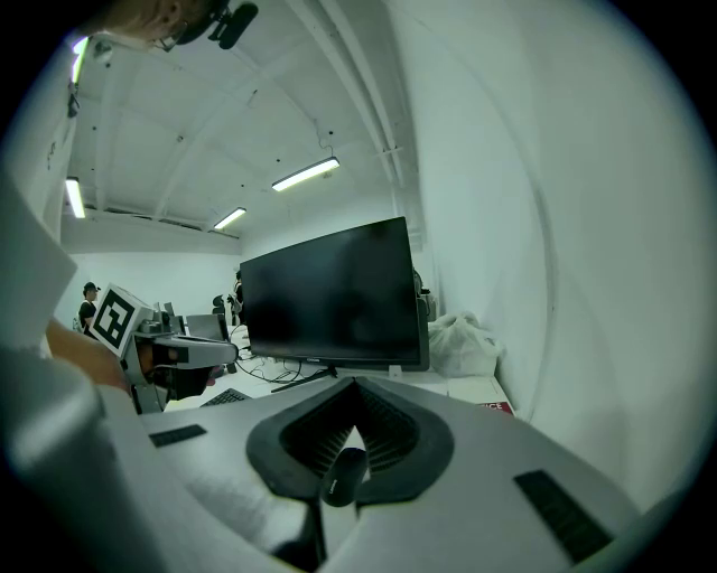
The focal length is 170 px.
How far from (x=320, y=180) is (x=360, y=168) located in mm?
825

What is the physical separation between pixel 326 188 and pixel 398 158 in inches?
68.57

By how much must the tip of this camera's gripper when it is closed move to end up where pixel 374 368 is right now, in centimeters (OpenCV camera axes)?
(6.7, 21.3, 44.7)

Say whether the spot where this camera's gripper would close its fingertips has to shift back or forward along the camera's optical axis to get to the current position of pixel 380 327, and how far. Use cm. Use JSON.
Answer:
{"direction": "forward", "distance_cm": 30.6}

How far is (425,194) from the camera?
203.7cm

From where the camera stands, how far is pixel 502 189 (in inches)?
11.89

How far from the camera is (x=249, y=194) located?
119.02 inches

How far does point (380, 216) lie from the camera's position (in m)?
2.951

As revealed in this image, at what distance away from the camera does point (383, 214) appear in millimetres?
2926

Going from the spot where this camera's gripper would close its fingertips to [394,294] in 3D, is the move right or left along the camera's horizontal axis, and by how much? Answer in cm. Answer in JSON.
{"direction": "right", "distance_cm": 9.6}

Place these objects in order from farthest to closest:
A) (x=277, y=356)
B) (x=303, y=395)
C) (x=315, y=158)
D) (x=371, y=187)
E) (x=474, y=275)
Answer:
(x=371, y=187), (x=315, y=158), (x=474, y=275), (x=277, y=356), (x=303, y=395)

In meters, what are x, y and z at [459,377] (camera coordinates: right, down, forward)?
(0.299, 0.252, 0.421)

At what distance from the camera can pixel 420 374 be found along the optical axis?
502mm

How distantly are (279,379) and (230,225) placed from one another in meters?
5.336

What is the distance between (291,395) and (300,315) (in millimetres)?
433

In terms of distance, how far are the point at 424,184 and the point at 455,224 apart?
5.126 feet

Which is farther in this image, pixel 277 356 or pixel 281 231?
pixel 281 231

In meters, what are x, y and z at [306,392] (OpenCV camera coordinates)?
(-0.028, 0.056, 0.084)

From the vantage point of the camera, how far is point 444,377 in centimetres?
45.2

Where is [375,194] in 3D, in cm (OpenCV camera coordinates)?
(34.5, -182.6, 291.1)

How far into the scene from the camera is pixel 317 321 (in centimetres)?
47.1

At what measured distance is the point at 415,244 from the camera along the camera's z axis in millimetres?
2971

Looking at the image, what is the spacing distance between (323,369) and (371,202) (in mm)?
3098

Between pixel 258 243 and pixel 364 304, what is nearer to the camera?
pixel 364 304

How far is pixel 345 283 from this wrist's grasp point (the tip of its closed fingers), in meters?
0.339

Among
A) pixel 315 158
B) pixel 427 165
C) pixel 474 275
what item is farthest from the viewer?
pixel 315 158

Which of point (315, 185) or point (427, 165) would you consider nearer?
point (427, 165)
